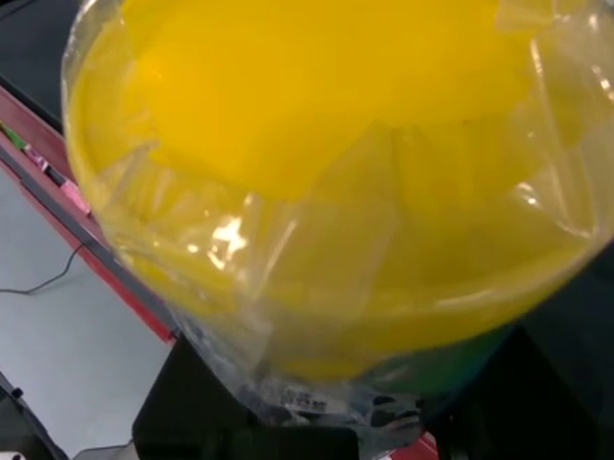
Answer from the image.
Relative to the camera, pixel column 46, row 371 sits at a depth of 1.25 metres.
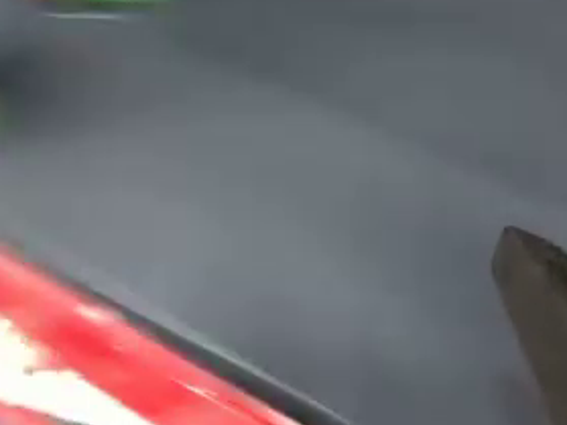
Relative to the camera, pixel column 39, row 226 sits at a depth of 0.26 metres.
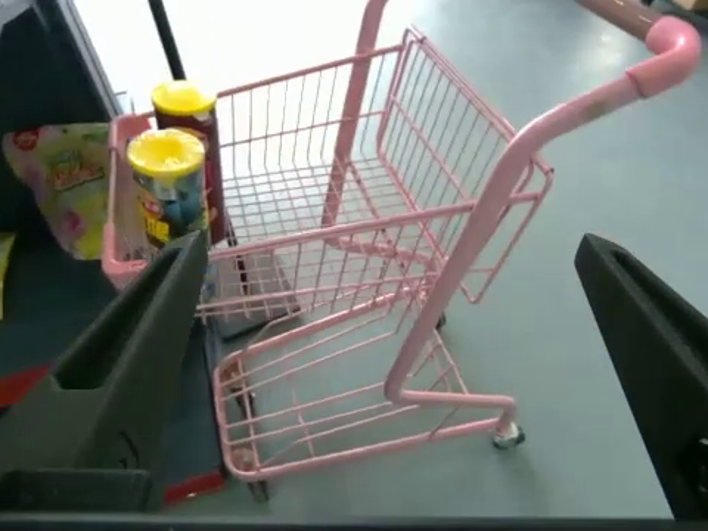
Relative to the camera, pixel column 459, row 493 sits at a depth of 1.06 metres.
